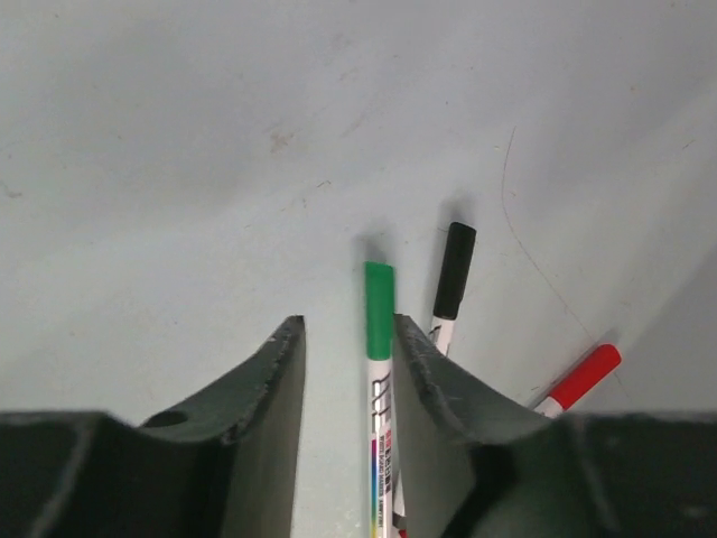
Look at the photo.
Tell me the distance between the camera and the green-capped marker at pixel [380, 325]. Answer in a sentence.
Seen from the camera, the green-capped marker at pixel [380, 325] lies at a depth of 206 millimeters.
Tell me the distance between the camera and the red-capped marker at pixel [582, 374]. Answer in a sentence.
Seen from the camera, the red-capped marker at pixel [582, 374] lies at a depth of 242 millimeters.
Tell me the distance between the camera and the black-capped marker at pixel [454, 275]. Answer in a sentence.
Seen from the camera, the black-capped marker at pixel [454, 275] lies at a depth of 210 millimeters.
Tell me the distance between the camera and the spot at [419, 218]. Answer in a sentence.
Seen from the camera, the spot at [419, 218] lies at a depth of 209 millimeters.
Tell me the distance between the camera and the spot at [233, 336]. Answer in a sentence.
Seen from the camera, the spot at [233, 336] lies at a depth of 190 millimeters.
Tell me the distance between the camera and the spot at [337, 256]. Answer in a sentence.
Seen from the camera, the spot at [337, 256] lies at a depth of 200 millimeters.
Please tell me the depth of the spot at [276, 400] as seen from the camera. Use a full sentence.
The distance between the camera and the spot at [276, 400] comes out to 93 millimeters.
